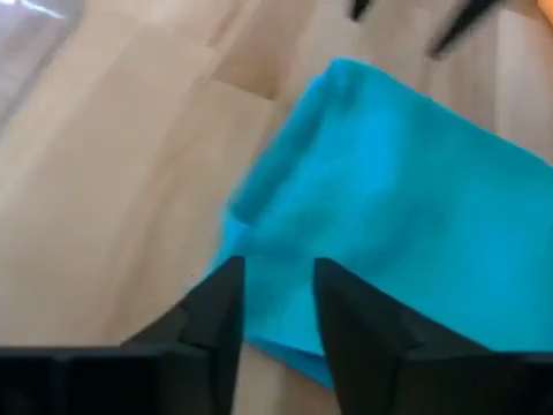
Input: Guess how far pixel (497, 142) is from the lens. Report lengths in millimetres. Reply in plain English.
Output: Pixel (497, 142) appears at a camera distance of 212 millimeters.
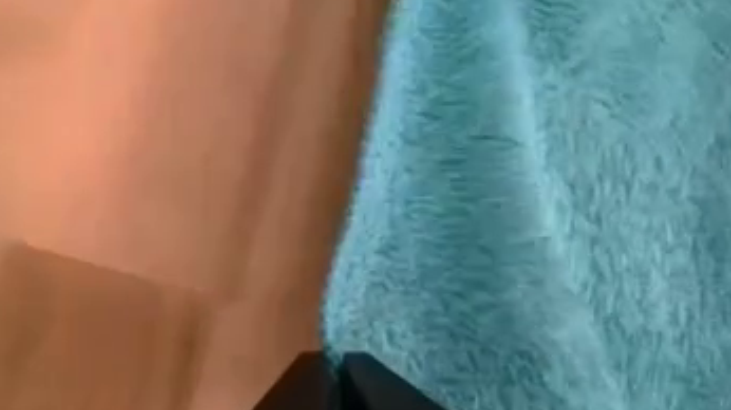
Input: Guess how far pixel (305, 30) is from the lens. Report lengths in millimetres. Reply in plain English.
Output: Pixel (305, 30) appears at a camera distance of 144 millimeters.
